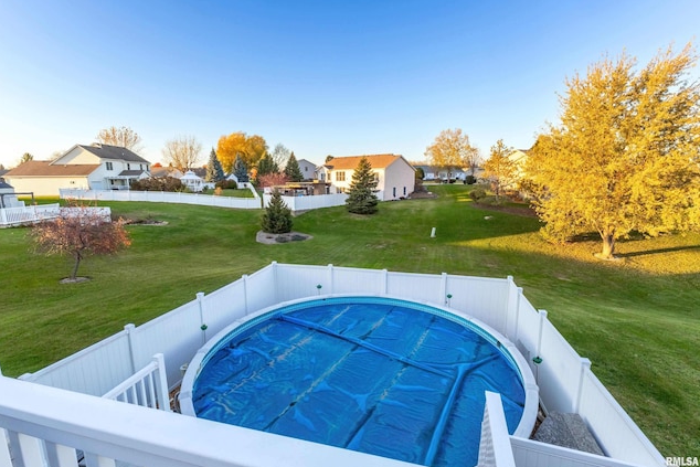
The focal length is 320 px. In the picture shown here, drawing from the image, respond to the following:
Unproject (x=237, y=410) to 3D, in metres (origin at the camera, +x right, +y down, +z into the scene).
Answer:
(-1.69, 2.65, 4.87)

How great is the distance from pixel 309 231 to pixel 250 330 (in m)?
15.9

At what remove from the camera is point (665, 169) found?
14.0m

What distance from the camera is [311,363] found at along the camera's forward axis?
6003 millimetres

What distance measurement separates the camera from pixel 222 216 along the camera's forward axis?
25.7 metres

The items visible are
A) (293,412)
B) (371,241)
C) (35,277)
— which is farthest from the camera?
(371,241)

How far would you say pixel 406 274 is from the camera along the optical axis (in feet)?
29.2

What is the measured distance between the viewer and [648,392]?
17.6 ft

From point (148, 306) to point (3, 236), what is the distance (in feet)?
46.4

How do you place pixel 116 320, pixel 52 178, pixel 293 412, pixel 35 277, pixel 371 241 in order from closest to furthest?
pixel 293 412
pixel 116 320
pixel 35 277
pixel 371 241
pixel 52 178

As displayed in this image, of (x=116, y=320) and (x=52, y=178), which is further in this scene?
(x=52, y=178)

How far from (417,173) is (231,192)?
2832 cm

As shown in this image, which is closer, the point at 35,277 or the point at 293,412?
the point at 293,412

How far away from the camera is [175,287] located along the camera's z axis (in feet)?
34.6

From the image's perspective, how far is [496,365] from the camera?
5988mm

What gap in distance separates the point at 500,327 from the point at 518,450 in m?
5.76

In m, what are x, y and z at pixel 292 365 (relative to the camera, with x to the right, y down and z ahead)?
(-1.07, 2.43, 5.95)

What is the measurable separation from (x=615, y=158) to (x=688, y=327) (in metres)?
10.0

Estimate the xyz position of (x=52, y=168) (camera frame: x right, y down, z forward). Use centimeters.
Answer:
(-3536, -776, 3837)

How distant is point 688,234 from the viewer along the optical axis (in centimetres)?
1989

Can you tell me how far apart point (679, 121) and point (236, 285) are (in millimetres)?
19663

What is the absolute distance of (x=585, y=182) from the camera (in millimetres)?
15782

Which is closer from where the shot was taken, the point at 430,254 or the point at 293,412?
the point at 293,412
